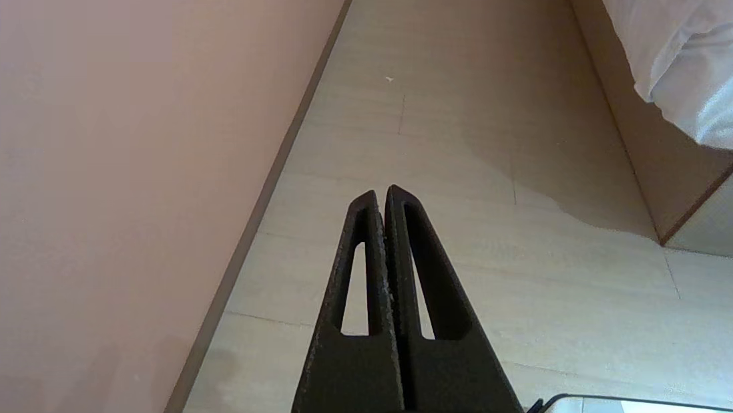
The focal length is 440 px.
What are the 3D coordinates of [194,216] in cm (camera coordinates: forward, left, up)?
(64.2, 25.8, -1.6)

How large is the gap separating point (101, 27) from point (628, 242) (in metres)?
1.03

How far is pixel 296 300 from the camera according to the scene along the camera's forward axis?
82.4cm

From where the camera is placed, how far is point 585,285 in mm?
896

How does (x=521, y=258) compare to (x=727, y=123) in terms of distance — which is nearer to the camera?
(x=727, y=123)

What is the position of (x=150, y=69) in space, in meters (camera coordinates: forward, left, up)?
(0.481, 0.242, 0.154)

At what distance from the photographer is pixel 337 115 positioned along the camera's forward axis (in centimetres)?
120.5

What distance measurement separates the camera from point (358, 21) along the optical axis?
1571 mm

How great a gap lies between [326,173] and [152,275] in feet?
1.86

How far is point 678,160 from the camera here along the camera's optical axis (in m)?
0.95

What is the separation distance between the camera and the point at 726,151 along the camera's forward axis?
793mm

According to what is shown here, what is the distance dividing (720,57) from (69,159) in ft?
2.76

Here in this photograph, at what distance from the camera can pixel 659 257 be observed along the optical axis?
37.57 inches

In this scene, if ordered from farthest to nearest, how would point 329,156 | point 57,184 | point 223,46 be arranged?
point 329,156, point 223,46, point 57,184

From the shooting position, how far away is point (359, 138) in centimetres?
115.1

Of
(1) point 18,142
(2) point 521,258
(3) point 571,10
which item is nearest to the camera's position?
(1) point 18,142

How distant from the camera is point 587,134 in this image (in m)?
1.22

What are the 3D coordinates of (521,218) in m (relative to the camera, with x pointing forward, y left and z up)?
(1.002, -0.348, -0.029)

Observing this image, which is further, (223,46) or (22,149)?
(223,46)

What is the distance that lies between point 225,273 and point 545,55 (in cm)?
126.0

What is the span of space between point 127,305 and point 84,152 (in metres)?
0.20

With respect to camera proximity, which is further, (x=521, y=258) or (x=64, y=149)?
(x=521, y=258)

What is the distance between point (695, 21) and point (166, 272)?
84.0cm
